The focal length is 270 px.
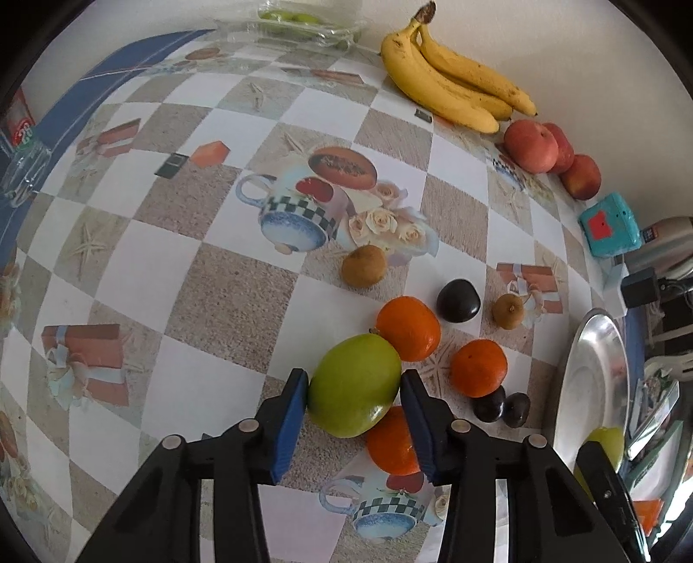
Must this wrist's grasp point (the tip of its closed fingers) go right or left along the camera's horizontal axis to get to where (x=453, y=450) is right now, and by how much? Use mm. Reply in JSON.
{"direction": "right", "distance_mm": 32}

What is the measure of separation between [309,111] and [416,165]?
0.346 ft

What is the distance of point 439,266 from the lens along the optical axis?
0.180 meters

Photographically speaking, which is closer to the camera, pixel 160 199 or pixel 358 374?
pixel 358 374

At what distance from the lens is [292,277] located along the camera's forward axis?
6.00 inches

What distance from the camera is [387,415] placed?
127mm

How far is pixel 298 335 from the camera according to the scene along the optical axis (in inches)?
5.73

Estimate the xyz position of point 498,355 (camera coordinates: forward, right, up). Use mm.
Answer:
(140, 88, -30)

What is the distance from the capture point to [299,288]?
0.498 ft

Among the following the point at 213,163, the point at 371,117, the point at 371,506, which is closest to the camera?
the point at 371,506

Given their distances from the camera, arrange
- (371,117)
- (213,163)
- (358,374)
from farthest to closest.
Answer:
1. (371,117)
2. (213,163)
3. (358,374)

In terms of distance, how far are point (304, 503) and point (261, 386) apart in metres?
0.075

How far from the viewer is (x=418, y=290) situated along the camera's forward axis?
0.563 feet

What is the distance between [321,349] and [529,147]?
1.031ft

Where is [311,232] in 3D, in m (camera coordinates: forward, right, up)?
(0.162, -0.025, 0.045)

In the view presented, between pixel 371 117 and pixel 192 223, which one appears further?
pixel 371 117

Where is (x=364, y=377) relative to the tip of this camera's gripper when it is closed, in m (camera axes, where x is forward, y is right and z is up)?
(-0.023, 0.006, 0.005)

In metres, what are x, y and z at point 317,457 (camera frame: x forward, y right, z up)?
(0.131, -0.019, -0.085)

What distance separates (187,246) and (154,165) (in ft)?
0.288

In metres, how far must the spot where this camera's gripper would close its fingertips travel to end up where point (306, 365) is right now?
0.027

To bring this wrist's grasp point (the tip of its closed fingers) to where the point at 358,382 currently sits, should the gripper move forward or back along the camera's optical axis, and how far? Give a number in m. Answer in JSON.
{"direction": "back", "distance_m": 0.024}

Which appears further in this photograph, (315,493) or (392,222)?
(392,222)

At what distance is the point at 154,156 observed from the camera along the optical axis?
0.472 feet

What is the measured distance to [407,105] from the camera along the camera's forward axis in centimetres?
22.1

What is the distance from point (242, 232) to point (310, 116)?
0.126 meters

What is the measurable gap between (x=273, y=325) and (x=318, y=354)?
0.030 metres

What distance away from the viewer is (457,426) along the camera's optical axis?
7.5 centimetres
